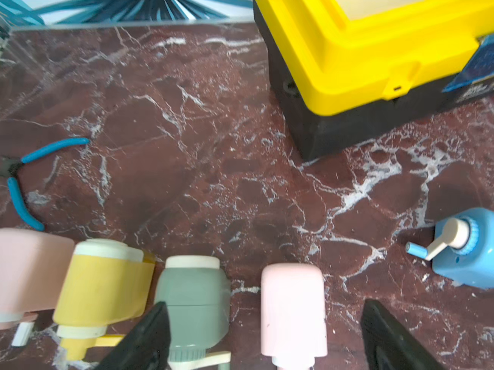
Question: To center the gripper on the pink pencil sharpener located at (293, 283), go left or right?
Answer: right

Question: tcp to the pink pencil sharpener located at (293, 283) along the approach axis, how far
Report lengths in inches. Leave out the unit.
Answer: 3.4

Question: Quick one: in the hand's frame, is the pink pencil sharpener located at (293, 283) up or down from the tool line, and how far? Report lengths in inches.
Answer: 3.6 down

